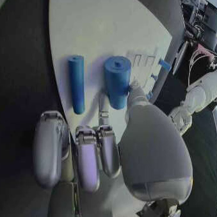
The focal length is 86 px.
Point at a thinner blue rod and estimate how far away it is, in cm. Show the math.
Pixel: (76, 82)
Endpoints: (75, 56), (75, 113)
Size in pixels = 113 − 56 = 57 px
True size ≈ 5.0 cm
Depth = focal length × true size / size in pixels = 86 × 5.0 / 57 = 7.5 cm
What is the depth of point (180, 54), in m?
1.139
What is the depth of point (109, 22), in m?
0.072
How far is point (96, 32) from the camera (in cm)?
7.0
